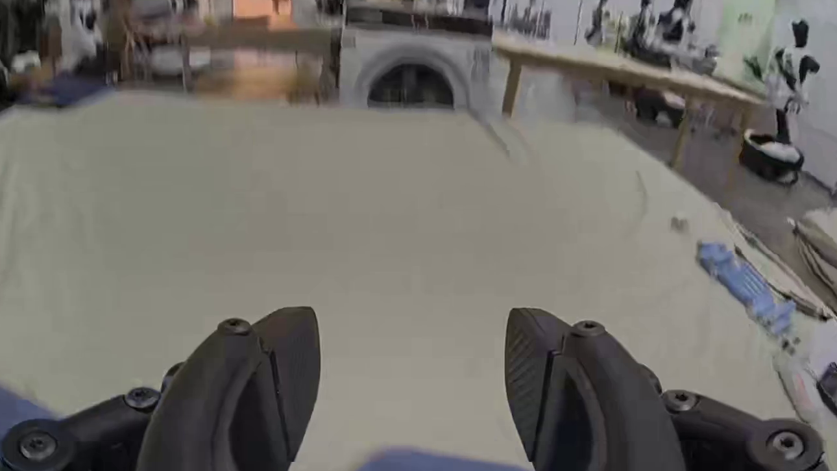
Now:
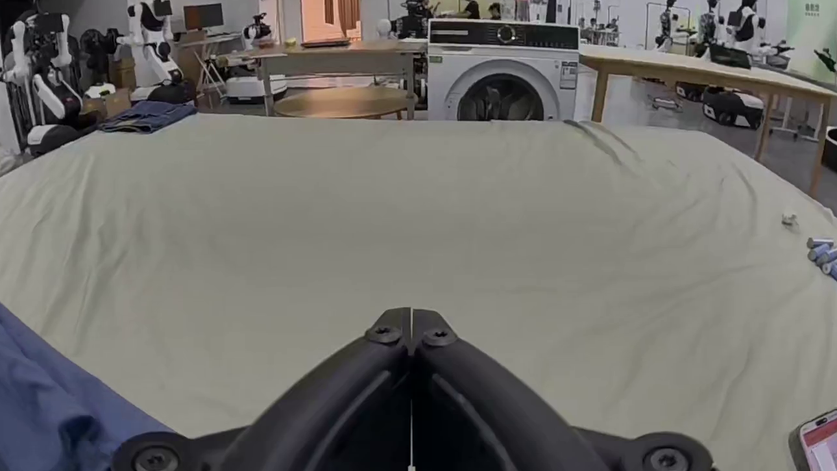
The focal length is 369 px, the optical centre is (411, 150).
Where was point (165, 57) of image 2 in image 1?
[91, 27]
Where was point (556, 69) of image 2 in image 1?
[468, 60]
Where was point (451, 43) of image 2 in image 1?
[365, 28]
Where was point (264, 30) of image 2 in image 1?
[192, 3]
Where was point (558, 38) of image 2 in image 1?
[472, 28]
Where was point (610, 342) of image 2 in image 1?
[460, 333]
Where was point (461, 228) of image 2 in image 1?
[338, 215]
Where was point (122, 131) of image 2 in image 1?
[39, 107]
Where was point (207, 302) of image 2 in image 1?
[102, 281]
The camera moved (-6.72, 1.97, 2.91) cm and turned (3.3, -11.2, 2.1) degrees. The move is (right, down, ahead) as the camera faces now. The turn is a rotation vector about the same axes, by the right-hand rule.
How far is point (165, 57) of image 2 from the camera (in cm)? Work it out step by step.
In image 1: (91, 27)
Lens distortion: too large to triangulate
Depth ≈ 322.4 cm
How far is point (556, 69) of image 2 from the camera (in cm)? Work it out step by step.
In image 1: (468, 60)
Lens distortion: too large to triangulate
Depth ≈ 131.3 cm
